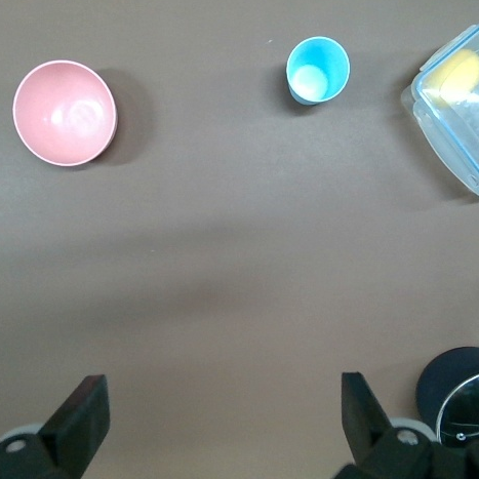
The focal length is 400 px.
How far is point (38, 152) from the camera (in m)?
0.542
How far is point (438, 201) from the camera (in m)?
0.583
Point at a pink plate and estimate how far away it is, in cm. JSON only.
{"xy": [64, 107], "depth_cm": 55.8}
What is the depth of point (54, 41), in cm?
56.0
